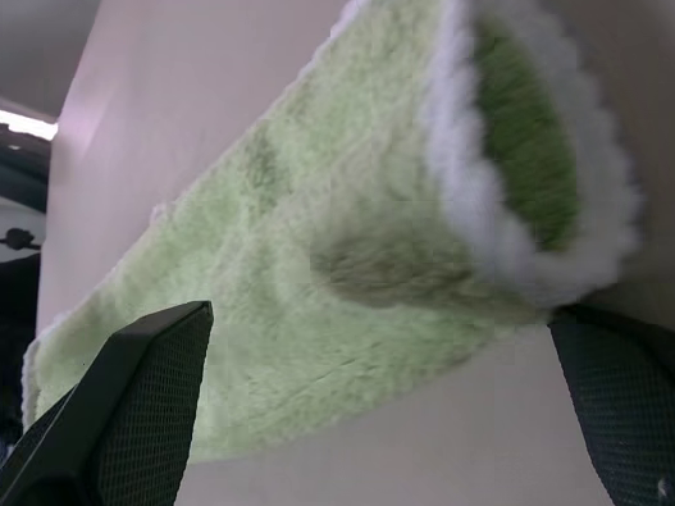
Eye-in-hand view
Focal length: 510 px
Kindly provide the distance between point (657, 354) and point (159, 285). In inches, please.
~6.8 in

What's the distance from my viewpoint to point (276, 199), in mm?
I'd say 139 mm.

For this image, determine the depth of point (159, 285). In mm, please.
That's 199 mm.

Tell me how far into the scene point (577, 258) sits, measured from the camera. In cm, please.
It's 7.8 cm away.

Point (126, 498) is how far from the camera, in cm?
It's roughly 6.2 cm from the lens.

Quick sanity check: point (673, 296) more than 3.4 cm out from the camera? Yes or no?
Yes.

